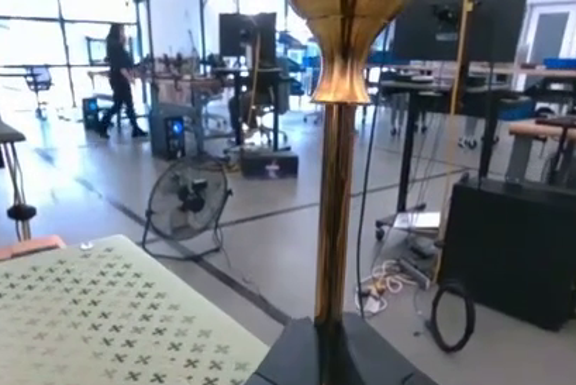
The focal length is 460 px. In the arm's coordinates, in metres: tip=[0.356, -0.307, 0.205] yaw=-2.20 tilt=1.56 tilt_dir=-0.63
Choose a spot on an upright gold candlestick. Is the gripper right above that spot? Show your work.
Upright gold candlestick: pixel (331, 168)
Going straight down, the gripper lands at: (320, 334)
Offset right in the image ≈ 0.000 m
Offset up in the image ≈ -0.003 m
Image right, in the arm's axes = (cos(yaw), sin(yaw)) = (cos(-2.20), sin(-2.20)) = (-0.589, -0.808)
Image up, in the arm's axes = (-sin(yaw), cos(yaw)) = (0.808, -0.589)
Move = offset right × image right + offset up × image up = 0.000 × (-0.589, -0.808) + (-0.003) × (0.808, -0.589) = (-0.002, 0.002) m
New position = tip + move = (0.356, -0.307) + (-0.002, 0.002) = (0.354, -0.305) m
Distance to move = √((-0.002)² + 0.002²) = 0.003 m
Lined up (within 0.02 m)? 0.003 < 0.02, so yes
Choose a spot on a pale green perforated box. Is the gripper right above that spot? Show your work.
Pale green perforated box: pixel (13, 351)
Going straight down, the gripper lands at: (320, 334)
Offset right in the image ≈ -0.135 m
Offset up in the image ≈ 0.092 m (as if seen from straight overhead; perspective puts the point's pixel below the landing spot)
Image right, in the arm's axes = (cos(yaw), sin(yaw)) = (cos(-2.20), sin(-2.20)) = (-0.589, -0.808)
Image up, in the arm's axes = (-sin(yaw), cos(yaw)) = (0.808, -0.589)
Move = offset right × image right + offset up × image up = -0.135 × (-0.589, -0.808) + 0.092 × (0.808, -0.589) = (0.154, 0.055) m
New position = tip + move = (0.356, -0.307) + (0.154, 0.055) = (0.510, -0.252) m
Distance to move = √(0.154² + 0.055²) = 0.164 m
Lined up (within 0.02 m)? 0.164 ≥ 0.02, so no
